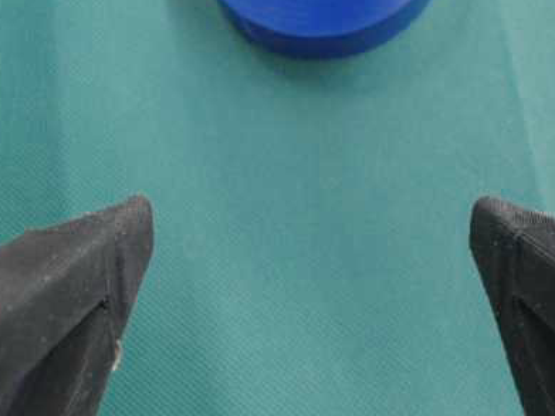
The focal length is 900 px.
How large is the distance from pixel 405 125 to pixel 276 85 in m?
0.039

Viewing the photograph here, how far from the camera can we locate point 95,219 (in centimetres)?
14.8

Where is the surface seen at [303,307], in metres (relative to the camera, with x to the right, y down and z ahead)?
(0.007, 0.027, 0.246)

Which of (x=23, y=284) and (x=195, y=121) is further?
(x=195, y=121)

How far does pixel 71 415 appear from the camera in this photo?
0.134 meters

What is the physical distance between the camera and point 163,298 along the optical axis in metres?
0.250

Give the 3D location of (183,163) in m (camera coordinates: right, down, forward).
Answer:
(-0.027, -0.013, 0.259)

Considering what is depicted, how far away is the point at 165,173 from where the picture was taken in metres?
0.259

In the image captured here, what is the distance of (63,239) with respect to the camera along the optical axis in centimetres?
13.6

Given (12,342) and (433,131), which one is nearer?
(12,342)

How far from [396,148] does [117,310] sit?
124 millimetres

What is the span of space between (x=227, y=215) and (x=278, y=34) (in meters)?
0.052

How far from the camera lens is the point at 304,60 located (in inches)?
10.35

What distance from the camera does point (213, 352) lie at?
0.245 metres

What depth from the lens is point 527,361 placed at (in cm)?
13.5

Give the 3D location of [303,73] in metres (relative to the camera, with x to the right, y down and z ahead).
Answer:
(0.007, -0.039, 0.262)

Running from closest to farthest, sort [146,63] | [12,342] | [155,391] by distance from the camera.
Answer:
[12,342] < [155,391] < [146,63]

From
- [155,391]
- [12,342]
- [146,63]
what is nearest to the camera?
[12,342]

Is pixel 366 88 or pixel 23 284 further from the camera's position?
pixel 366 88

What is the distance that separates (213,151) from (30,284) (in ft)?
0.476

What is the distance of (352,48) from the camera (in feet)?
0.840

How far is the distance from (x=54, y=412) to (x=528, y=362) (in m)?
0.070

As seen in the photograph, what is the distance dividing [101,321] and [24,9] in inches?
6.31
